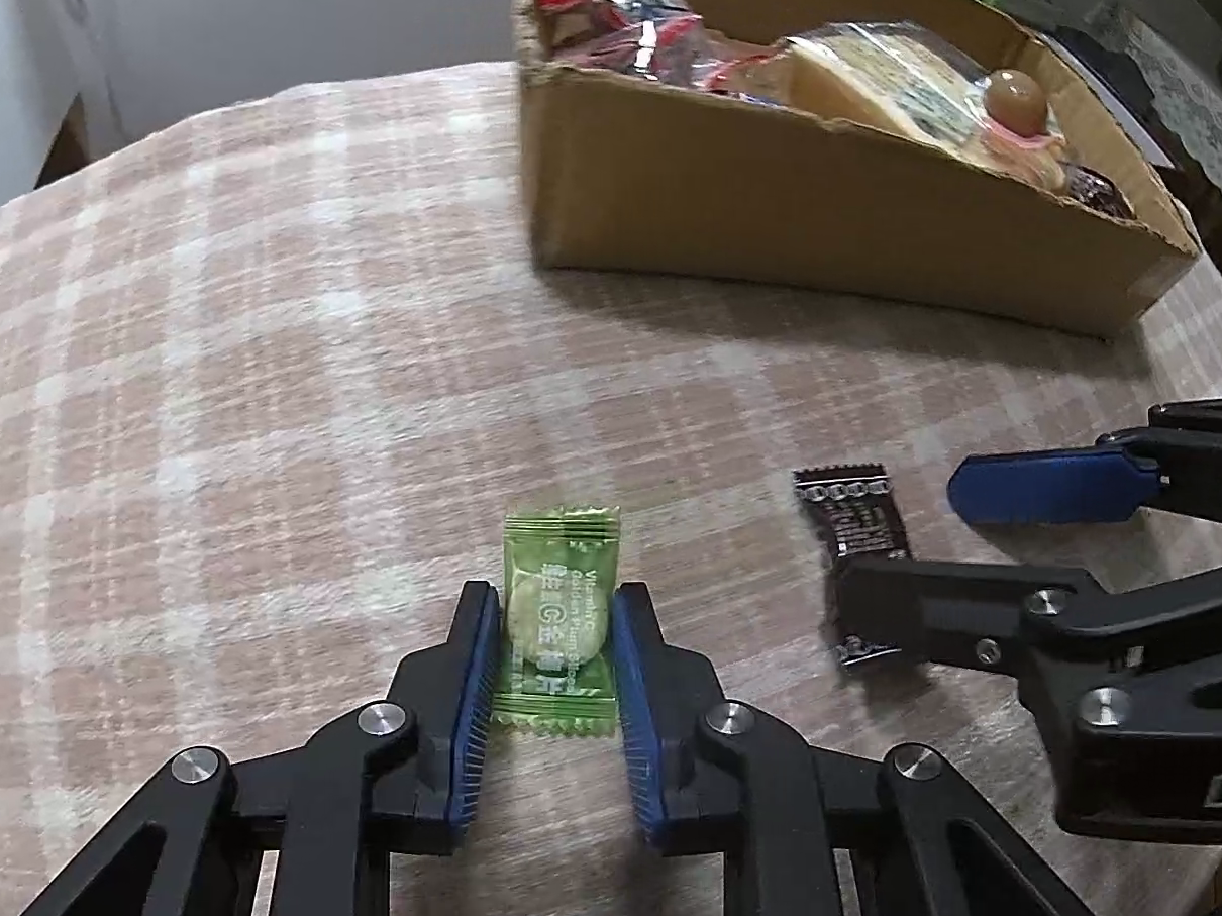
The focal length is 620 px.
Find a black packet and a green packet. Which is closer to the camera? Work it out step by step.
Black packet: at (849, 505), depth ≈ 13.6 cm
Green packet: at (557, 688), depth ≈ 11.4 cm
Compare the depths: 11.4 < 13.6
Closer: green packet
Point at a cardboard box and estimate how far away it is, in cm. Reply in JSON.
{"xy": [636, 173], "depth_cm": 13.0}
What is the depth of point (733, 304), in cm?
16.5
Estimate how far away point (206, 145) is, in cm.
18.1
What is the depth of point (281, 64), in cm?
51.8
